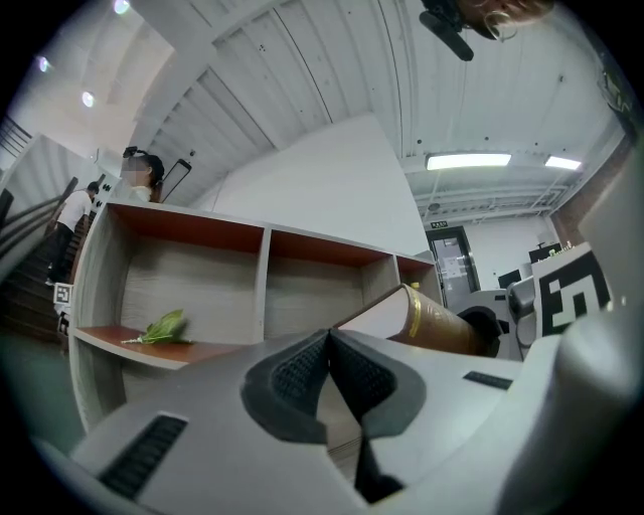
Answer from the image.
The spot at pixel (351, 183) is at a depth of 913 mm.
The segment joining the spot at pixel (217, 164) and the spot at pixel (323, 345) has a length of 2435 mm.
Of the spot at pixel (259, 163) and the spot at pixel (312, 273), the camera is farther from the spot at pixel (259, 163).
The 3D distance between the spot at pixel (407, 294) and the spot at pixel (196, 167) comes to 2641 mm.
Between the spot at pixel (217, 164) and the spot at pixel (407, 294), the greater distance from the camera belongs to the spot at pixel (217, 164).
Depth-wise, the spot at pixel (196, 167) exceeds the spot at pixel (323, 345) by 1454 mm.
